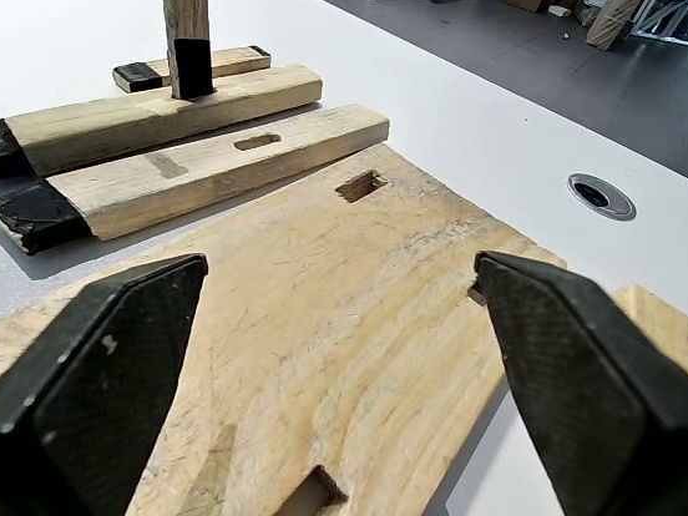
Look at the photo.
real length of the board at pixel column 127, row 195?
I'd guess 23.1 centimeters.
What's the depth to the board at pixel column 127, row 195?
The depth is 17.7 centimeters.
